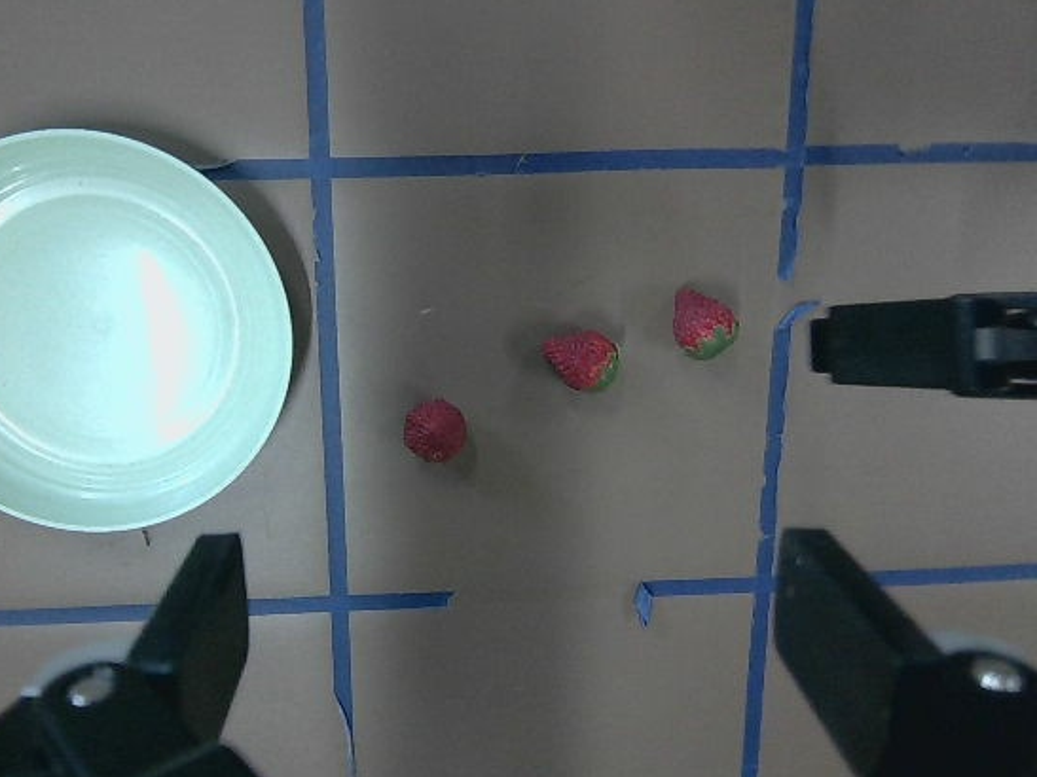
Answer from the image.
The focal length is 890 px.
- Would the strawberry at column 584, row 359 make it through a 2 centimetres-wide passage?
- No.
